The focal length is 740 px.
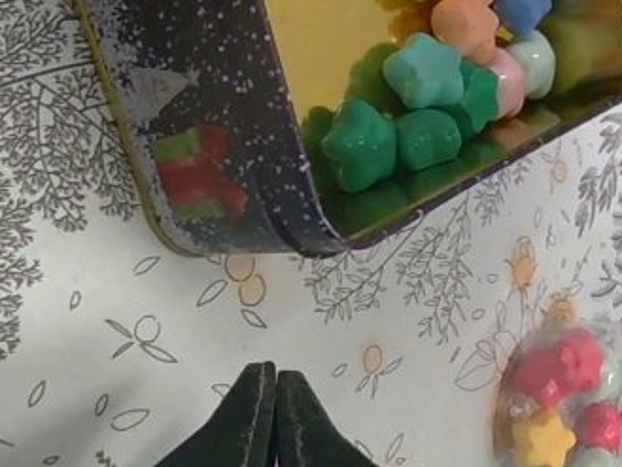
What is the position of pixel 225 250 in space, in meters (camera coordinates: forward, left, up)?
(0.163, 0.019, -0.004)

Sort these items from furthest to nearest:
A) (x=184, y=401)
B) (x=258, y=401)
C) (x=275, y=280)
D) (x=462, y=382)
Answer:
(x=462, y=382)
(x=275, y=280)
(x=184, y=401)
(x=258, y=401)

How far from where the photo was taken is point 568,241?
31.1 cm

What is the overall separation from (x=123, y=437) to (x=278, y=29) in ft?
0.363

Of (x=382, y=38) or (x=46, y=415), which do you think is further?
(x=382, y=38)

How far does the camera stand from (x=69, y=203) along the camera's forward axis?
0.519ft

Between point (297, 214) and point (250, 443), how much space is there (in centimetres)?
4.9

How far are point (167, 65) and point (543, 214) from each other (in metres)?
0.194

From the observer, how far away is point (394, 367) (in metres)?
0.231

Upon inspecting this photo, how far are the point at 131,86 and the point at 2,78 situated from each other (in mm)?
26

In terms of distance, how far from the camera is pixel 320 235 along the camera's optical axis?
136mm

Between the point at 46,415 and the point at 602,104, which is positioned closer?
the point at 46,415

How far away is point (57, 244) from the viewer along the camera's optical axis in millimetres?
156

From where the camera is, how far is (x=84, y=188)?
0.527ft

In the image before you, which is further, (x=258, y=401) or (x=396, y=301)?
(x=396, y=301)

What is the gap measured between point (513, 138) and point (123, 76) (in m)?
0.116

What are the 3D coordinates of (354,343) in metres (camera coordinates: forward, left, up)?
(0.219, -0.013, -0.033)

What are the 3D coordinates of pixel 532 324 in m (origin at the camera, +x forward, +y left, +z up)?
(0.289, -0.086, -0.035)

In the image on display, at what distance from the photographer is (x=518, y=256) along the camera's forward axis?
283 mm

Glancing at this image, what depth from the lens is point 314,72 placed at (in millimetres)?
207

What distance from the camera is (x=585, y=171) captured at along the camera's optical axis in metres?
0.321

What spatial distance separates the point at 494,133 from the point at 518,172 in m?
0.059

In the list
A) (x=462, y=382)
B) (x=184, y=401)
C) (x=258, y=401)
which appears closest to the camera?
(x=258, y=401)
